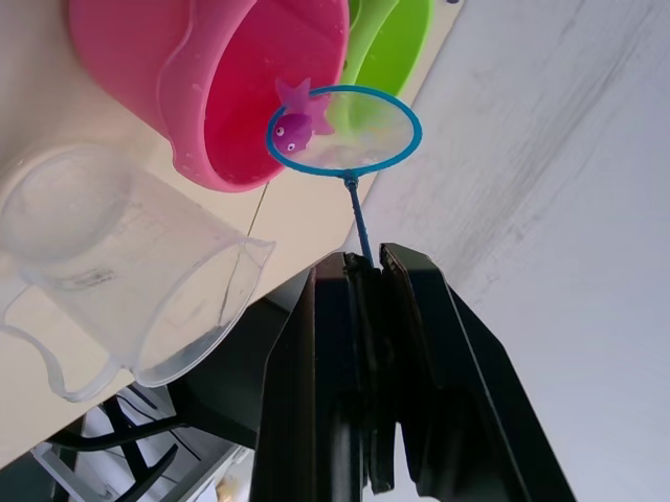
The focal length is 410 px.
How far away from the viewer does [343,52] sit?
19.4cm

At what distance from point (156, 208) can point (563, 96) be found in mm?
645

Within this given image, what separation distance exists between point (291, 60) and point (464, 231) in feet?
2.02

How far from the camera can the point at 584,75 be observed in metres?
0.61

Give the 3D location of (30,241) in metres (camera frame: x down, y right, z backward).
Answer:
(-0.004, -0.168, -0.223)

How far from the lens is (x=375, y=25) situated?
219 millimetres

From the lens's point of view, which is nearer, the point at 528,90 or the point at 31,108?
the point at 31,108

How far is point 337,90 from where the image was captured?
19.3 cm

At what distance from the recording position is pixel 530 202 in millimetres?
695

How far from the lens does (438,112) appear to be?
2.354 feet

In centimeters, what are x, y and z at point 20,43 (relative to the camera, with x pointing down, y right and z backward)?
(-8.3, -12.8, -16.4)

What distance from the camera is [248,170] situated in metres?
0.21

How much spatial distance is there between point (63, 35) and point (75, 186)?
0.262 feet

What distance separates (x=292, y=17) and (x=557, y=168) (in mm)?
602

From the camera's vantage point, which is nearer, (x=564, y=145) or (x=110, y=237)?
(x=110, y=237)

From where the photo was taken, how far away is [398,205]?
0.80m

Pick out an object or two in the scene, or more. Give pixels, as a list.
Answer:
- clear cup (126, 281)
- net (344, 128)
